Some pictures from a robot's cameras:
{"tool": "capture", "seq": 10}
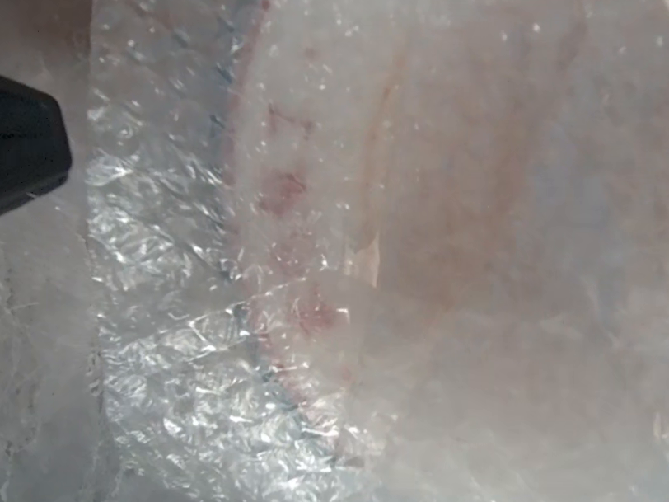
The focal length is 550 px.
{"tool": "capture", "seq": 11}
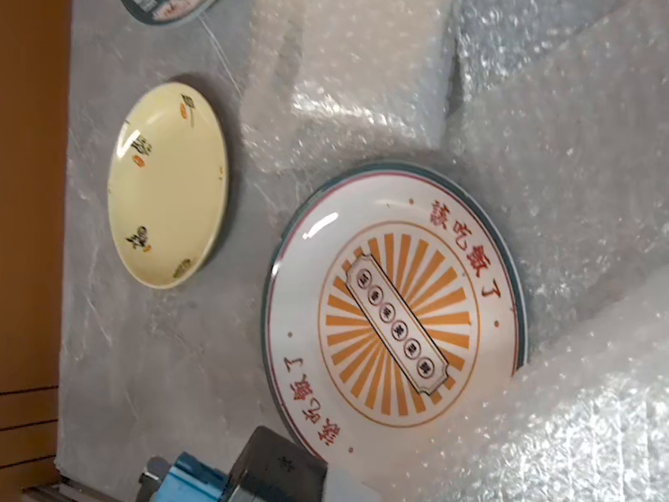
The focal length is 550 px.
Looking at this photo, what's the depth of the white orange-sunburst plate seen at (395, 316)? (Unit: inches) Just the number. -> 13.2
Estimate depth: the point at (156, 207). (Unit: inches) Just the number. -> 19.5
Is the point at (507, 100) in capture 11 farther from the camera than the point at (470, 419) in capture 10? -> Yes
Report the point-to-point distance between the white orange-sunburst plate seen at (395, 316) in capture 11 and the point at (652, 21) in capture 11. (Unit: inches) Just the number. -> 7.6
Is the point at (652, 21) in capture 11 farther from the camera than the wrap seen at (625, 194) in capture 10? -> Yes
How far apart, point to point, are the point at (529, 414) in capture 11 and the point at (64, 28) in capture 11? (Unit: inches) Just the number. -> 24.1
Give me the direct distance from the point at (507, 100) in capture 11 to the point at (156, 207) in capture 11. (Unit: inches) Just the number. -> 12.4
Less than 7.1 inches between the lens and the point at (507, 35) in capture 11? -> No
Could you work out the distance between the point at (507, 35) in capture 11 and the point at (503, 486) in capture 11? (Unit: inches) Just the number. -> 9.0
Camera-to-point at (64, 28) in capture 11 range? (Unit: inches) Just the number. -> 25.2
